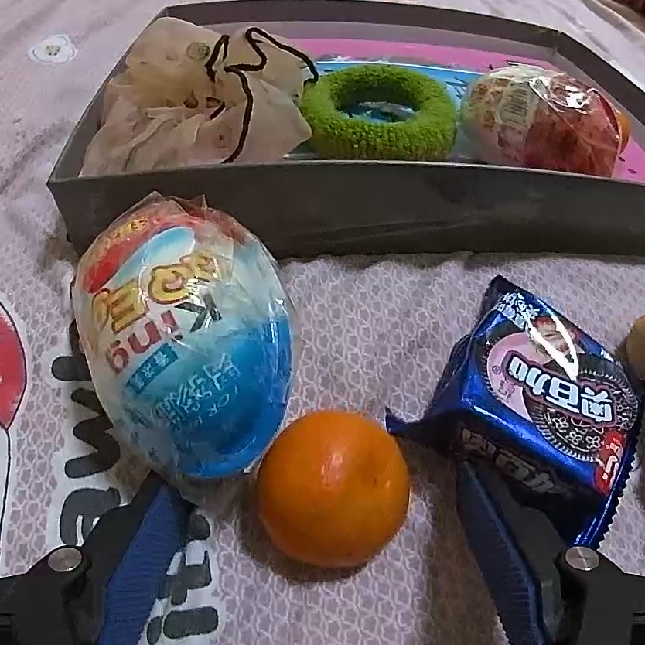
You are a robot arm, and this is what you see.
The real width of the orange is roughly 3.5 centimeters.
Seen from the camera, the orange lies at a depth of 9.9 centimeters.
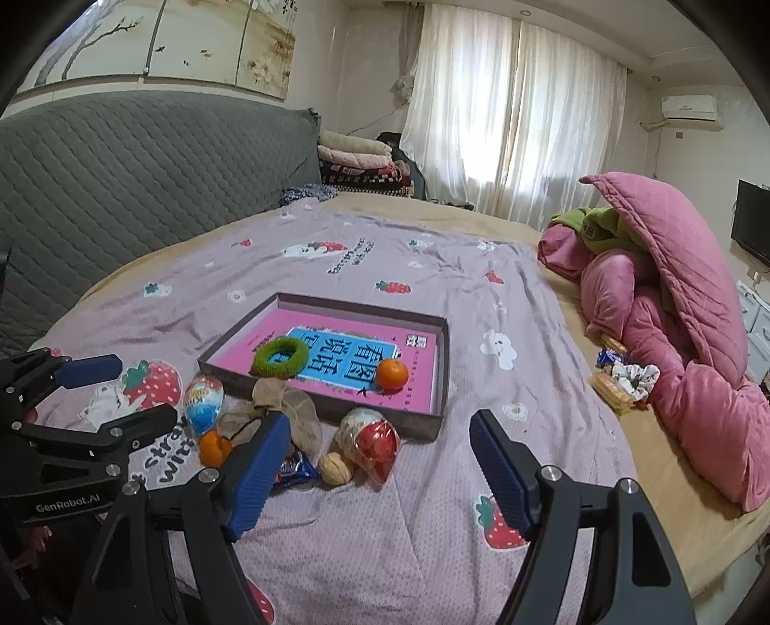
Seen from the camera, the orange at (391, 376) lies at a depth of 34.5 centimeters.
